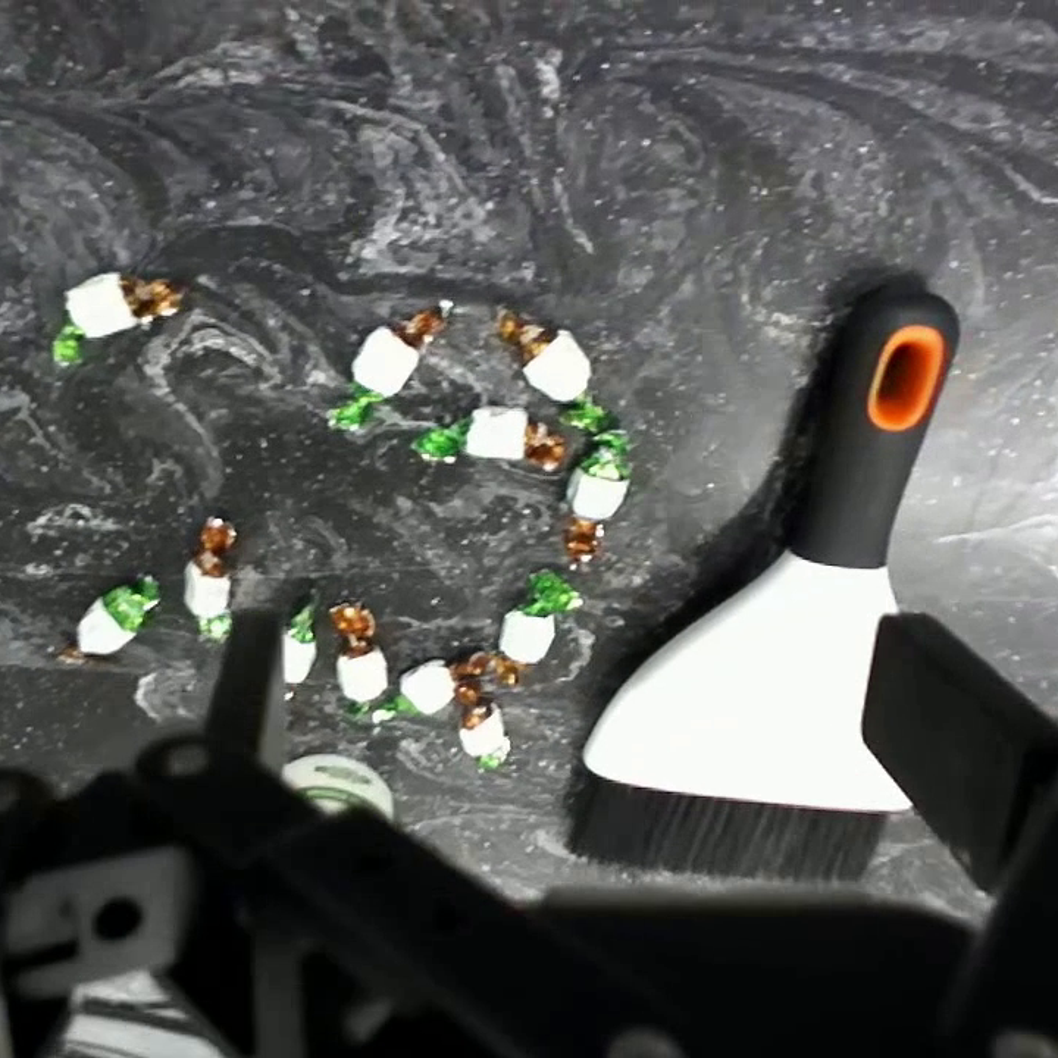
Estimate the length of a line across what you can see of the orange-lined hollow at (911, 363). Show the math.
Physical size ≈ 3.7 cm
Endpoints: (890, 431), (923, 326)
Size in pixels = sqrt((923 - 890)^2 + (431 - 326)^2) = 110 px
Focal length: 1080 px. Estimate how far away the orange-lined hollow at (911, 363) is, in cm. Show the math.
Distance = focal length * physical size / size in pixels = 1080 * 3.7 / 110 = 36.3 cm
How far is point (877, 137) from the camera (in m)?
0.360
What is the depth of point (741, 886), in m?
0.514
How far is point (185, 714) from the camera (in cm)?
50.8
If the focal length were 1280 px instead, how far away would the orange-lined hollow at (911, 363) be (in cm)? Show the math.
Distance = focal length * physical size / size in pixels = 1280 * 3.7 / 110 = 43.1 cm
